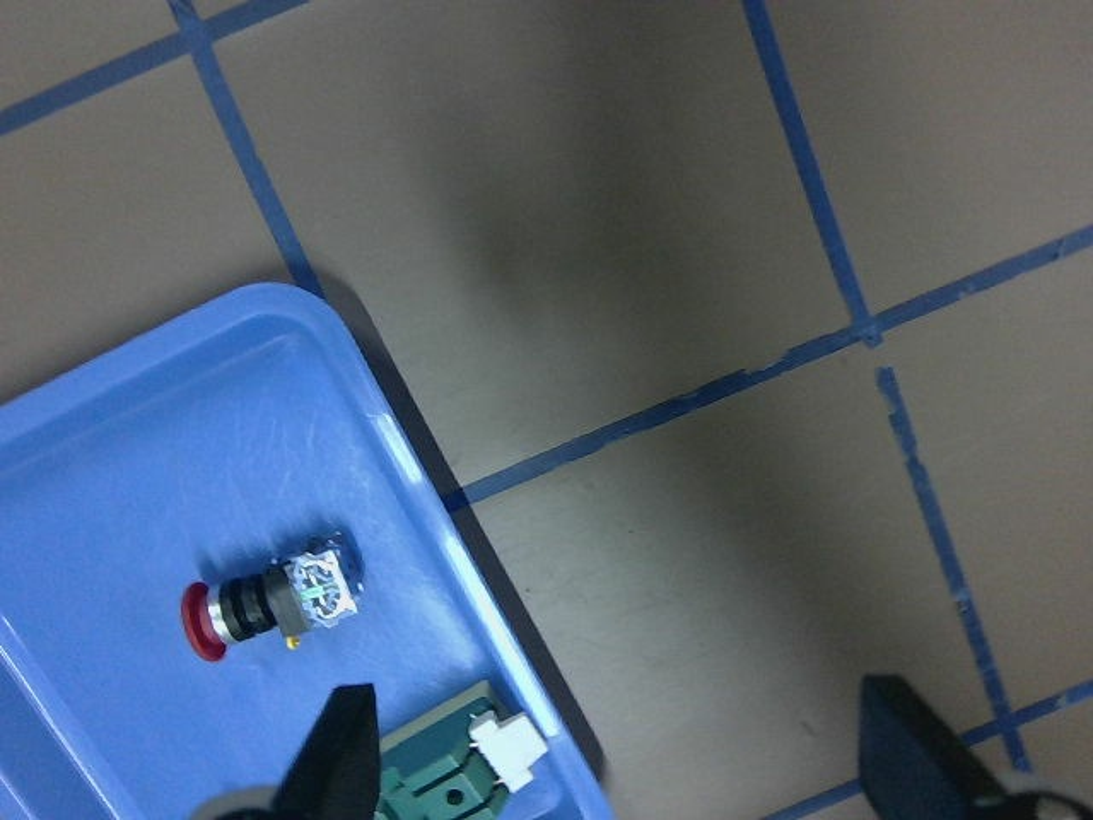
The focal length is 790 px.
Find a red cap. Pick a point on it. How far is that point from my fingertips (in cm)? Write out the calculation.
Where the fingertips would meet: pixel (612, 697), depth ≈ 16.0 cm
Red cap: pixel (202, 636), depth ≈ 36.6 cm
Forward = object depth - fingertip depth = 36.6 - 16.0 = 20.6 cm
Right of the fingertips ≈ -17.4 cm
Down from the fingertips ≈ 4.6 cm
Straight-line distance = √(forward² + right² + down²) = √(20.6² + (-17.4)² + 4.6²) = 27.4 cm
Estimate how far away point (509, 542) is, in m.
0.403
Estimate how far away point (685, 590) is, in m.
0.413
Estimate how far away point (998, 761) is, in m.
0.443
